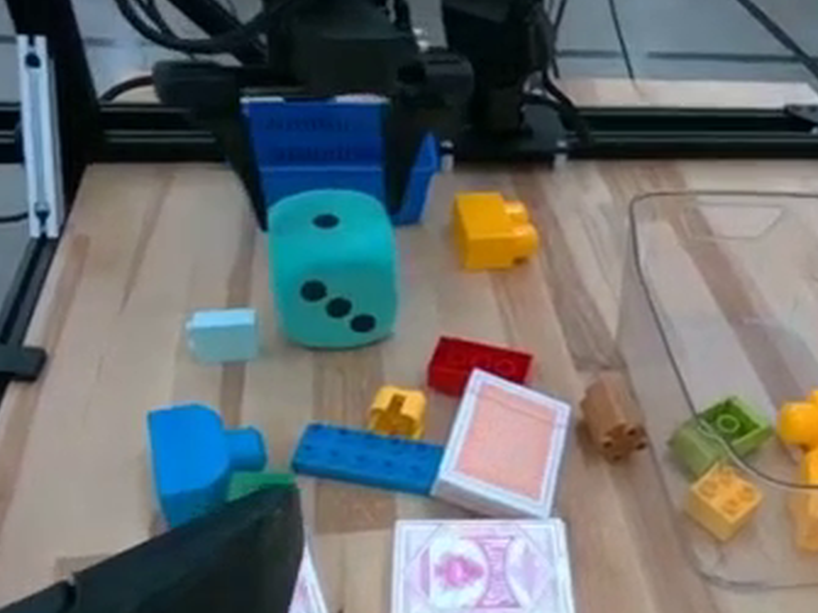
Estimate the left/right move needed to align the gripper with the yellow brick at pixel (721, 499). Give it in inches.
3.7 right

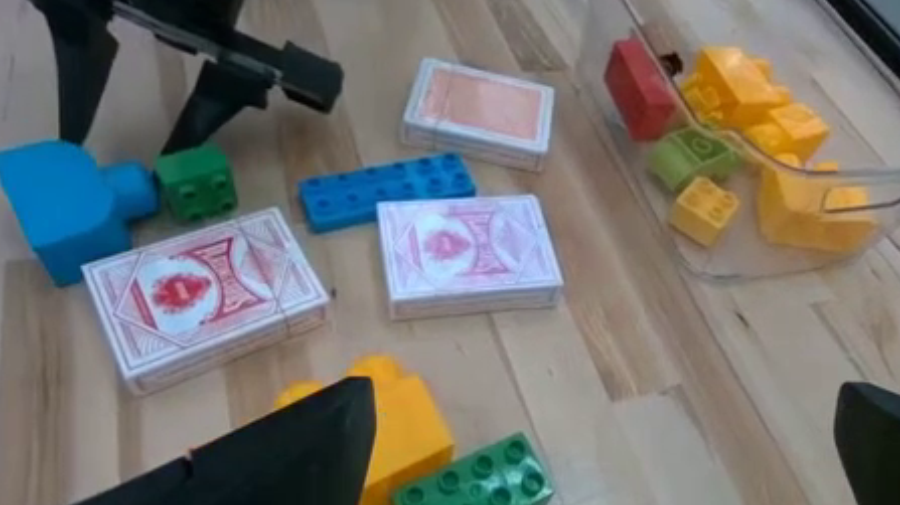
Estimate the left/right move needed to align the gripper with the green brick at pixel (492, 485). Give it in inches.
1.4 left

